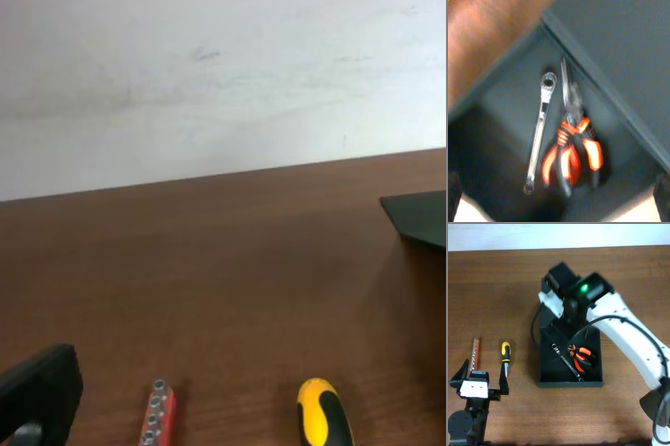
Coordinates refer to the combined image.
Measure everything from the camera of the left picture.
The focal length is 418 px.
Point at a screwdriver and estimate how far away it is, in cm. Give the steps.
Location: (319, 414)
Edge pixels: (300, 414), (343, 410)
Size in the image = √((343 - 300)² + (414 - 410)²) = 43 px
Physical size ≈ 2.6 cm
Depth = focal length × physical size / size in the image = 418 × 2.6 / 43 = 25.3 cm
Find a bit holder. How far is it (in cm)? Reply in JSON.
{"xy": [157, 414], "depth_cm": 26.7}
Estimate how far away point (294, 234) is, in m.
0.474
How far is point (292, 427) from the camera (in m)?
0.267
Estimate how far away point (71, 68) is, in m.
0.550
